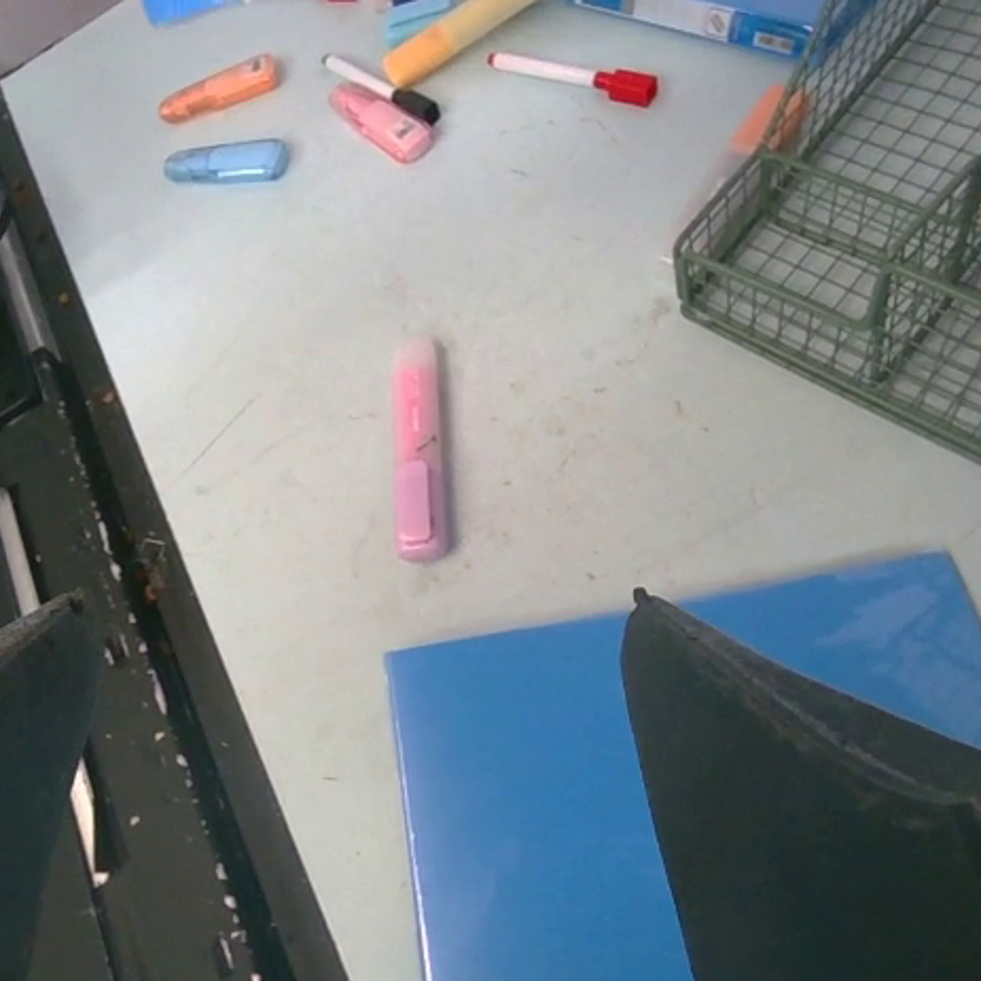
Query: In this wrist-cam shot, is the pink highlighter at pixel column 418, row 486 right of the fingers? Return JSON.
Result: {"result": true}
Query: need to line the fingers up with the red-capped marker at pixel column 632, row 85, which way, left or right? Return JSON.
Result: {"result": "right"}
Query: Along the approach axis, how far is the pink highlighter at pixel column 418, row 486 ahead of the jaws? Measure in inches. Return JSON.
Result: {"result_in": 7.6}
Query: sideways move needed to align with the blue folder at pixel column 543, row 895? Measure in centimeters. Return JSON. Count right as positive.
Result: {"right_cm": 6.7}
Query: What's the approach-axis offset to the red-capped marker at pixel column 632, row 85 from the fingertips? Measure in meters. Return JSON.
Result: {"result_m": 0.406}
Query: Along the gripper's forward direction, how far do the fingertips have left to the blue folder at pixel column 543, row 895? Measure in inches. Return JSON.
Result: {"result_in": 0.8}
